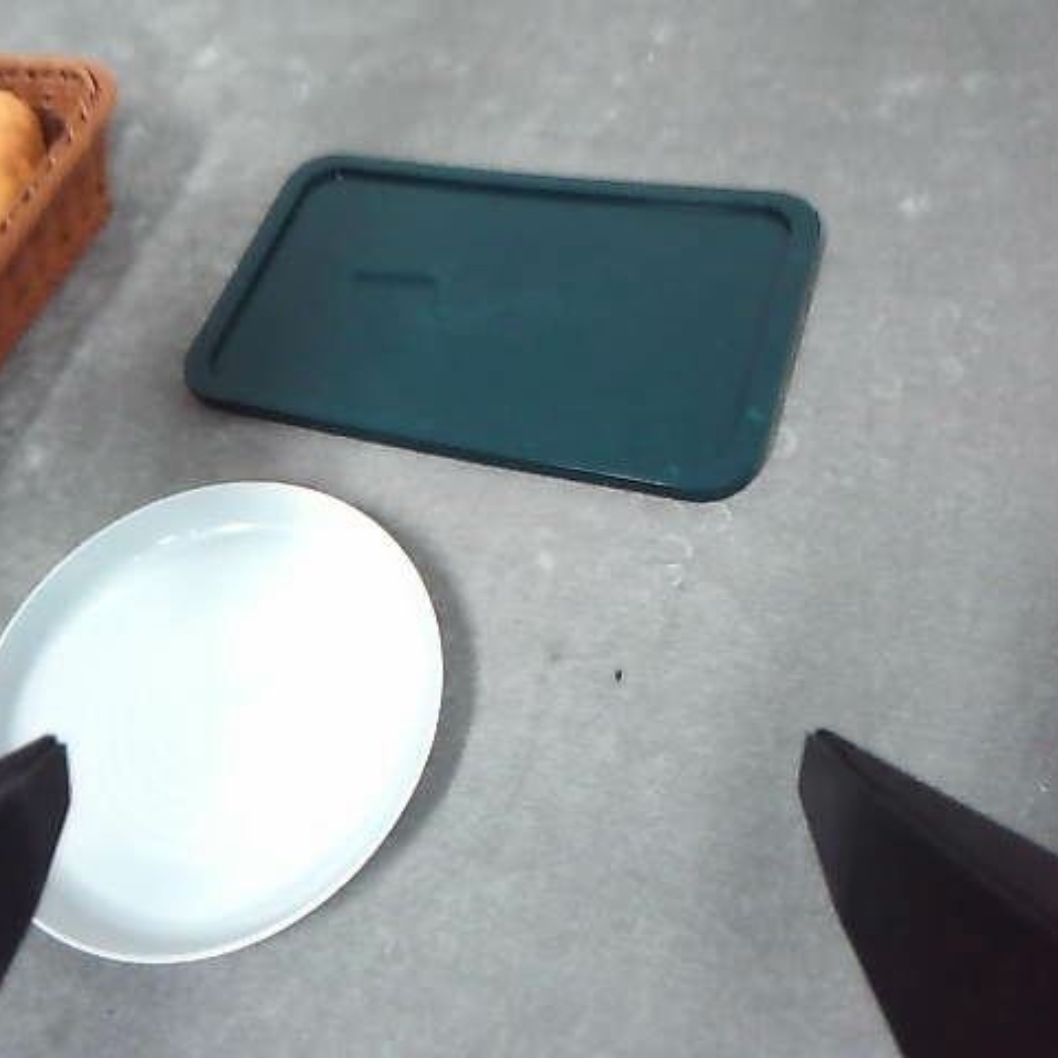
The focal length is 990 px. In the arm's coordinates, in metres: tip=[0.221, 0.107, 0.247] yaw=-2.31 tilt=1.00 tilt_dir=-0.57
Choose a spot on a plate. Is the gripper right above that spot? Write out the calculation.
Plate: pixel (212, 708)
Going straight down, the gripper lands at: (625, 1038)
Gap right in the picture ≈ -0.144 m
Gap up in the picture ≈ 0.115 m
Picture right, in the arm's axes = (cos(yaw), sin(yaw)) = (cos(-2.31), sin(-2.31)) = (-0.674, -0.739)
Picture up, in the arm's axes = (-sin(yaw), cos(yaw)) = (0.739, -0.674)
Move = gap right × picture right + gap up × picture up = -0.144 × (-0.674, -0.739) + 0.115 × (0.739, -0.674) = (0.182, 0.029) m
New position = tip + move = (0.221, 0.107) + (0.182, 0.029) = (0.403, 0.136) m
Length of the move = √(0.182² + 0.029²) = 0.184 m
Lined up (within 0.02 m)? 0.184 ≥ 0.02, so no
